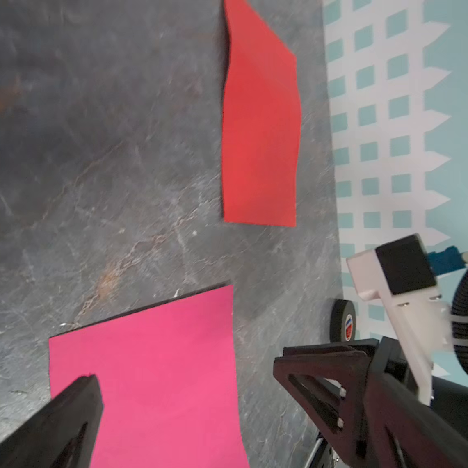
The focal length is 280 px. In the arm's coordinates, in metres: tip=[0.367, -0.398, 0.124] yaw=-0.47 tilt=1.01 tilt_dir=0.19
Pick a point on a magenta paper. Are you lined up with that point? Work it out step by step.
Magenta paper: at (154, 384)
Going straight down, the gripper lands at: (90, 342)
Gap right in the image ≈ 0.047 m
Gap up in the image ≈ -0.037 m
Image right, in the arm's axes = (cos(yaw), sin(yaw)) = (cos(-0.47), sin(-0.47)) = (0.892, -0.453)
Image up, in the arm's axes = (-sin(yaw), cos(yaw)) = (0.453, 0.892)
Move = gap right × image right + gap up × image up = 0.047 × (0.892, -0.453) + (-0.037) × (0.453, 0.892) = (0.025, -0.054) m
Target = tip + move = (0.367, -0.398) + (0.025, -0.054) = (0.392, -0.452) m
Length of the move = √(0.025² + (-0.054)²) = 0.060 m
Lined up (within 0.02 m)? 0.060 ≥ 0.02, so no
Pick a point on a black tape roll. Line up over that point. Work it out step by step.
Black tape roll: at (345, 325)
Going straight down, the gripper lands at: (90, 342)
Gap right in the image ≈ 0.421 m
Gap up in the image ≈ -0.061 m, after correcting for the viewing angle (in raw pixels, the point is above the landing spot)
Image right, in the arm's axes = (cos(yaw), sin(yaw)) = (cos(-0.47), sin(-0.47)) = (0.892, -0.453)
Image up, in the arm's axes = (-sin(yaw), cos(yaw)) = (0.453, 0.892)
Move = gap right × image right + gap up × image up = 0.421 × (0.892, -0.453) + (-0.061) × (0.453, 0.892) = (0.348, -0.245) m
Target = tip + move = (0.367, -0.398) + (0.348, -0.245) = (0.715, -0.643) m
Length of the move = √(0.348² + (-0.245)²) = 0.426 m
Already lined up (within 0.02 m)? 0.426 ≥ 0.02, so no
